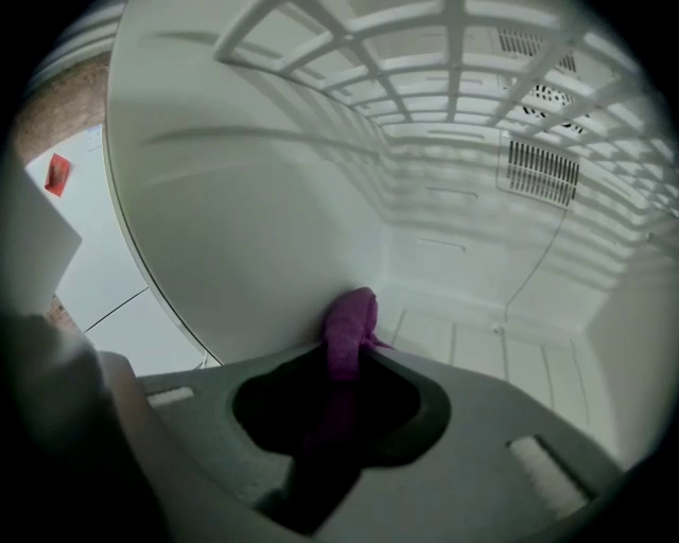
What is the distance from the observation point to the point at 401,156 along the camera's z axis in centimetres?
13.9

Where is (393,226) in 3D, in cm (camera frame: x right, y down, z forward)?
(5.9, -5.1, 18.2)

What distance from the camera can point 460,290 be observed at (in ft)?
0.557

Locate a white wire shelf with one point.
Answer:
(424, 64)

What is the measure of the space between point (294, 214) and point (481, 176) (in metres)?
0.170

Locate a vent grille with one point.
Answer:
(541,170)

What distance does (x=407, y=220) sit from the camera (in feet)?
0.557

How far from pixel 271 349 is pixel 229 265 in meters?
0.056

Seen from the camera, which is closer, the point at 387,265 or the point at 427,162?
the point at 427,162

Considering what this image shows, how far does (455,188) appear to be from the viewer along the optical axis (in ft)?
0.424

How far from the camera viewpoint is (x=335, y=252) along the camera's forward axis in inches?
4.56

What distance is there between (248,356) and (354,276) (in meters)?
0.108

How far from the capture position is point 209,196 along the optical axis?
4.2 cm

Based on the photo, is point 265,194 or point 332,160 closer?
point 265,194

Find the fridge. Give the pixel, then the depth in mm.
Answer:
(244, 202), 54 mm

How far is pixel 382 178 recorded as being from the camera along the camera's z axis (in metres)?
0.149

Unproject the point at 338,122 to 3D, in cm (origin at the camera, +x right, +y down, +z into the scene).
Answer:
(-0.3, -8.9, 7.7)

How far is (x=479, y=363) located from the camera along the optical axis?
11.0cm

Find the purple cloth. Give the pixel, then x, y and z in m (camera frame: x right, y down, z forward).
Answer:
(348,318), at (0.004, 0.036, 0.111)

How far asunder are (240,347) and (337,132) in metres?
0.131

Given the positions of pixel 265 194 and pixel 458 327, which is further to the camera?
pixel 458 327
